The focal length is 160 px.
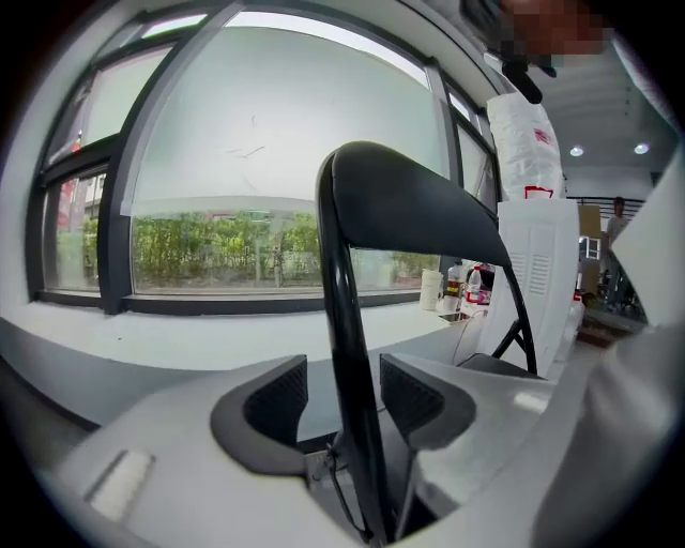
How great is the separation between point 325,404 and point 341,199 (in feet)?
1.113

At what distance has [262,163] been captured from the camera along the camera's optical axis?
48.8 cm

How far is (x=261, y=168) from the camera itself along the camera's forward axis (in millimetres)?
491

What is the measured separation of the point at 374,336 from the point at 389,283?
1.396 ft

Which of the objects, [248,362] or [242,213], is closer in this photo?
[248,362]

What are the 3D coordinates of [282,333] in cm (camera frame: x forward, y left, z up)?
(40.9, 17.3, -15.7)

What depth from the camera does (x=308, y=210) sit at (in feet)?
1.947

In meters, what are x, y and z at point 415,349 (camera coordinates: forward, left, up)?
(0.439, -0.211, -0.222)

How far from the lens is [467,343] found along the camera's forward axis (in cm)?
54.4

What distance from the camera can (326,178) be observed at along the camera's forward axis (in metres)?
0.120

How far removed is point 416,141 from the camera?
74.8cm

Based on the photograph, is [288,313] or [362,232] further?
[288,313]

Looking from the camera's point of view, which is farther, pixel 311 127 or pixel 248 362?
pixel 311 127

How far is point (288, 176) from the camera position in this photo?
536 millimetres

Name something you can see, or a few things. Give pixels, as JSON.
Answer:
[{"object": "thin black frame tube", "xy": [349, 354]}]

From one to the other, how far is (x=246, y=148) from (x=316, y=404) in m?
0.808

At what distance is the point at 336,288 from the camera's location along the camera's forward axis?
0.316 ft

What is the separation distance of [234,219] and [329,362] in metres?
0.550
